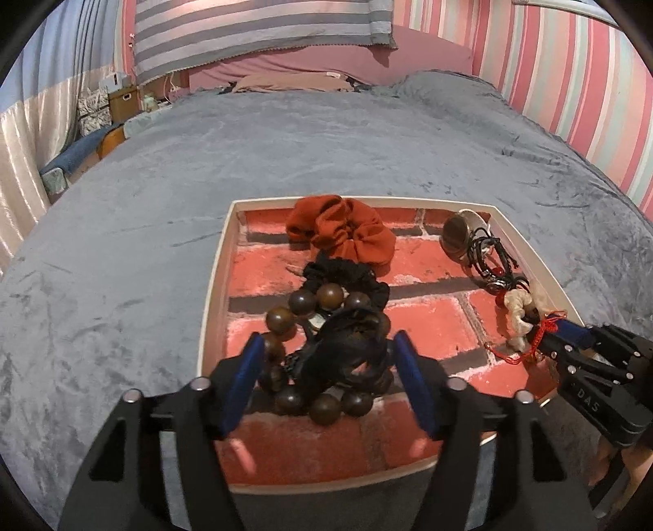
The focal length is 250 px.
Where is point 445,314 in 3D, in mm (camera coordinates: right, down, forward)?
(101, 40, 196)

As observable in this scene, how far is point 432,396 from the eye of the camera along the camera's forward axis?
7.2 cm

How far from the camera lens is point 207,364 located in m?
0.13

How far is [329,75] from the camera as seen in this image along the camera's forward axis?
3.993 feet

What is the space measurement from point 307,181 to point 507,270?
0.922 feet

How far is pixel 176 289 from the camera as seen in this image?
0.19 meters

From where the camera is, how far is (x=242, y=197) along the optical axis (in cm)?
30.3

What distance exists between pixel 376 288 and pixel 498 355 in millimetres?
124

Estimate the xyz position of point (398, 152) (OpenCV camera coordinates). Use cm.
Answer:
(14.3, -23.1, 45.5)

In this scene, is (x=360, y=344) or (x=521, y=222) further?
(x=521, y=222)

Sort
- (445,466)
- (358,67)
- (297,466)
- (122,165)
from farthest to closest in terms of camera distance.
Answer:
(358,67) → (122,165) → (297,466) → (445,466)

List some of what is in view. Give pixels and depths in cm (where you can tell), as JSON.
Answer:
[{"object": "black hair tie", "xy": [347, 351]}, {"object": "white tray", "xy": [212, 293], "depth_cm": 15.8}, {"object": "grey bed", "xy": [123, 245], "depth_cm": 22.7}, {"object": "brown bead bracelet", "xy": [301, 304]}]

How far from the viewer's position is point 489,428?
5.8 cm

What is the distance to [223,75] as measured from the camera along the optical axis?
1160 mm

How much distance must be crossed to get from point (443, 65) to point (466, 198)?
1662 millimetres

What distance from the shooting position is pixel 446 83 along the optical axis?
1033 mm

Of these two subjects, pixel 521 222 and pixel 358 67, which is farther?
pixel 358 67

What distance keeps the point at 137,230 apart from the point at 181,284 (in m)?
0.13
